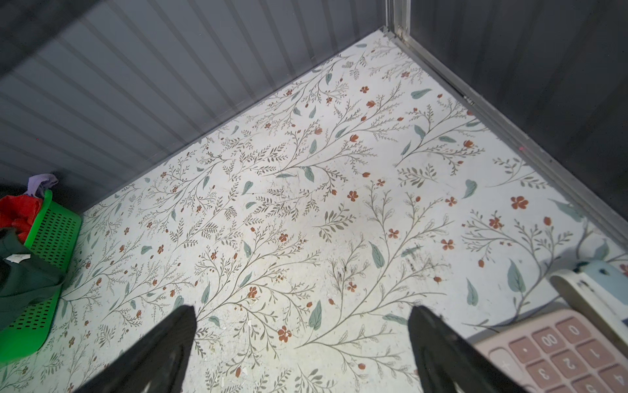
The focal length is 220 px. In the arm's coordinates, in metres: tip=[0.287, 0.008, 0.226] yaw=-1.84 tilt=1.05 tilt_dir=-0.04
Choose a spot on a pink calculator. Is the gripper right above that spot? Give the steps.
Pink calculator: pixel (552, 352)
Spot straight below the gripper: (365, 325)
Offset right in the image ≈ 0.160 m
Offset up in the image ≈ -0.021 m
Image right, in the arm's axes = (cos(yaw), sin(yaw)) = (cos(-1.84), sin(-1.84)) = (-0.266, -0.964)
Image up, in the arm's axes = (-sin(yaw), cos(yaw)) = (0.964, -0.266)
Move = offset right × image right + offset up × image up = 0.160 × (-0.266, -0.964) + (-0.021) × (0.964, -0.266) = (-0.063, -0.149) m
Goal = tip + move = (0.287, 0.008) + (-0.063, -0.149) = (0.224, -0.141) m
Length of the move = √((-0.063)² + (-0.149)²) = 0.162 m
Lined up (within 0.02 m)? 0.162 ≥ 0.02, so no
